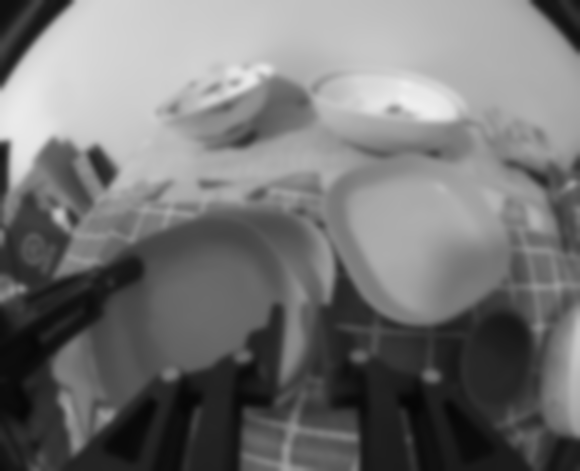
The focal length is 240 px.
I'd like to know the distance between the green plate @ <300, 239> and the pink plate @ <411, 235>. ~9.0 cm
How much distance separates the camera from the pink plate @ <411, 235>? ~17.2 cm
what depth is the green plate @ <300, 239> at ~16.9 cm
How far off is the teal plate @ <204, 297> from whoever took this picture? ~16.0 cm
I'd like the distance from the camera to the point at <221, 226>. ~16.8 cm
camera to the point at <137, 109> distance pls ~40.9 cm
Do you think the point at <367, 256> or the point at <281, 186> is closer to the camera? the point at <367, 256>
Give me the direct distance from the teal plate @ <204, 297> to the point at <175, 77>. ~43.6 cm
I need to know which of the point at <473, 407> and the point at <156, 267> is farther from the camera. the point at <156, 267>
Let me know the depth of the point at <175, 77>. ~34.6 cm
